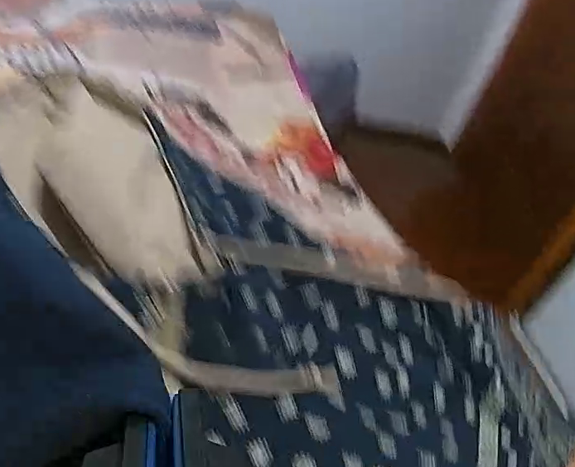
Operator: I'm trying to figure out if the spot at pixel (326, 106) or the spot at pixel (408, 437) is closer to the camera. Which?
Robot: The spot at pixel (408, 437).
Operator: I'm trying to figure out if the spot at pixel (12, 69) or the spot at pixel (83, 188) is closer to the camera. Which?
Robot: The spot at pixel (83, 188).
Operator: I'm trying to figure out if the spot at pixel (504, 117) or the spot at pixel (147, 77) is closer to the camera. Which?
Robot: The spot at pixel (147, 77).
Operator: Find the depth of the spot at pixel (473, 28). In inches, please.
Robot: 77.3 inches.
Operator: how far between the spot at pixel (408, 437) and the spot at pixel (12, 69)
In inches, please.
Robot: 20.8 inches.
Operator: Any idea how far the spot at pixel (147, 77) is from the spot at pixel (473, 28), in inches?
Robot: 71.9 inches.
